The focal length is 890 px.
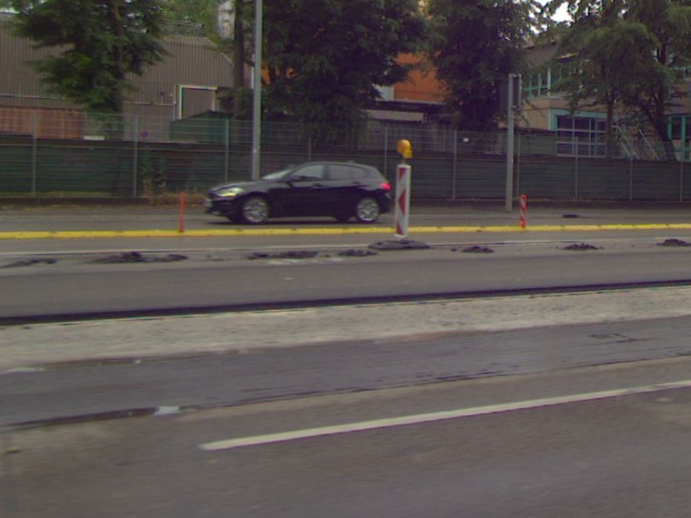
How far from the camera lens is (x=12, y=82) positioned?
43.4m

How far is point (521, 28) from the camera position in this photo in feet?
94.4

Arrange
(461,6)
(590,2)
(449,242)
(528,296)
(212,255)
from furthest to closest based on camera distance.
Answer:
(590,2) → (461,6) → (449,242) → (212,255) → (528,296)

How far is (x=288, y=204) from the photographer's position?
20675 mm

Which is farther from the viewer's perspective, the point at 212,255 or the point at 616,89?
the point at 616,89

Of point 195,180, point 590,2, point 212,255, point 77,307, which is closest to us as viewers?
point 77,307

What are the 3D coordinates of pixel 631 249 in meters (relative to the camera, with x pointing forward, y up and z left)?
(13.56, 0.13, -4.46)

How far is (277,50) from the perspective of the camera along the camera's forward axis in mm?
26560

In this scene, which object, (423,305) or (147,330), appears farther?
(423,305)

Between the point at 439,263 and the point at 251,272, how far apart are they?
251 centimetres

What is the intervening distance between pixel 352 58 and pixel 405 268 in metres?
17.4

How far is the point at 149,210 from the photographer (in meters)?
23.3

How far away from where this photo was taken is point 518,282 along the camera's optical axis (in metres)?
10.3

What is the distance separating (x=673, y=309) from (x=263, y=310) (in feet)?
13.7

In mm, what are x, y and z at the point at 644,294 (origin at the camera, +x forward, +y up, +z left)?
(10015, -410, -3445)

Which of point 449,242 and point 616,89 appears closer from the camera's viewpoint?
point 449,242

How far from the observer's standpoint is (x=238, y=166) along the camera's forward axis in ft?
88.1

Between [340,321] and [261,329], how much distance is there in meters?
0.73

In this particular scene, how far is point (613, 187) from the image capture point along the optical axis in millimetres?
32069

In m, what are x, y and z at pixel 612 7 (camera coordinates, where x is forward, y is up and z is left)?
(30.12, 8.51, -9.39)

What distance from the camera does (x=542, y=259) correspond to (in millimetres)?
11997

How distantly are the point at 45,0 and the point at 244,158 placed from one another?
21.7 feet

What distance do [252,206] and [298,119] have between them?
6941 millimetres
